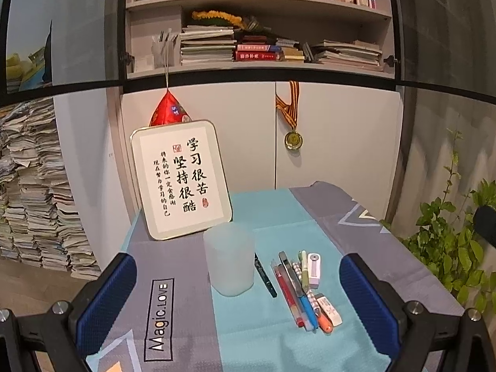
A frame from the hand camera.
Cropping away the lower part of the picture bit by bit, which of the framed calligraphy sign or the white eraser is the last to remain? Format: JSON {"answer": "the framed calligraphy sign"}
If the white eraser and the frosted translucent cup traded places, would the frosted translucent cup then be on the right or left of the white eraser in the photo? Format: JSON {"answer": "right"}
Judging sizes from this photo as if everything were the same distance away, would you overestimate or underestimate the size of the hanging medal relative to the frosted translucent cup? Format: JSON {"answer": "underestimate"}
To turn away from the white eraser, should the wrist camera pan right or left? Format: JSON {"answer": "left"}
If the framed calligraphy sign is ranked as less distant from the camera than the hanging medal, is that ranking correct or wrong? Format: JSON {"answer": "correct"}
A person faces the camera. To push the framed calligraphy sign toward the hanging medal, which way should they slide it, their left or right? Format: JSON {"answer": "left"}
